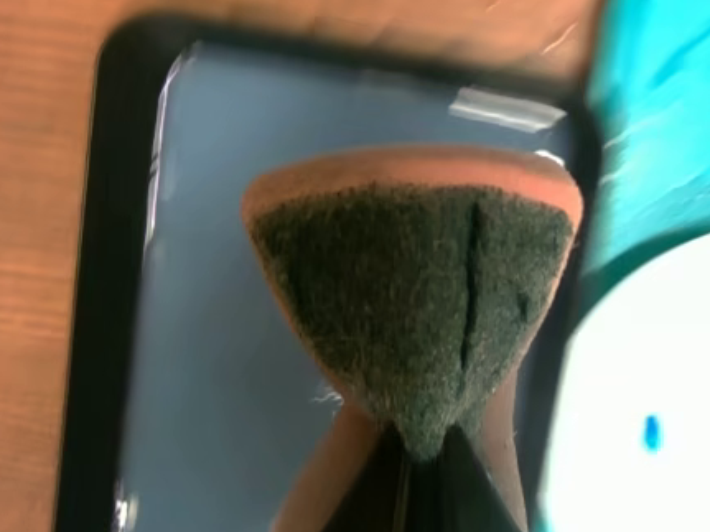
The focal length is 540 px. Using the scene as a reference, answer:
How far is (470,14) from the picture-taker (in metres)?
0.225

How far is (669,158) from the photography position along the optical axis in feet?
0.722

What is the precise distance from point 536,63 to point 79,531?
0.908ft

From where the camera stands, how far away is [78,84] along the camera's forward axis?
24.5cm

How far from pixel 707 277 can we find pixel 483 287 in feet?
0.594

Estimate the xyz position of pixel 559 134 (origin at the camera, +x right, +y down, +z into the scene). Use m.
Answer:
(0.088, -0.057, 0.222)

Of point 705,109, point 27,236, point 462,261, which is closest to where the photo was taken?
point 462,261

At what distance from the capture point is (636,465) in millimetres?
230

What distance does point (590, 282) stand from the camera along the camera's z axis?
22.8cm

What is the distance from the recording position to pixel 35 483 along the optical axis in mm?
267

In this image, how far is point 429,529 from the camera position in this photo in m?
0.066

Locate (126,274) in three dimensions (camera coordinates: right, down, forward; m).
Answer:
(-0.095, 0.003, 0.237)

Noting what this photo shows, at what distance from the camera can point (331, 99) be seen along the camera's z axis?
0.230 meters

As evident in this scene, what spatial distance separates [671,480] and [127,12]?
1.043 feet

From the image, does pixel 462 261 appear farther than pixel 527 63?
No

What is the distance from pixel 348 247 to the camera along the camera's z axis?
9.4 centimetres

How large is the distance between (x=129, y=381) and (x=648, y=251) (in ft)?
0.781

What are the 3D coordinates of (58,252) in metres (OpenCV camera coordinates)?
(-0.130, -0.006, 0.254)

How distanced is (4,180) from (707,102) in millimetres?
311

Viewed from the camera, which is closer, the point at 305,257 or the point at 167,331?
the point at 305,257

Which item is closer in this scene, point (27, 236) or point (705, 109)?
point (705, 109)

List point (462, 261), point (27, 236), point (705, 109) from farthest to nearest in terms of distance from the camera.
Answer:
point (27, 236) → point (705, 109) → point (462, 261)

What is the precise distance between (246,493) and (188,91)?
0.179m
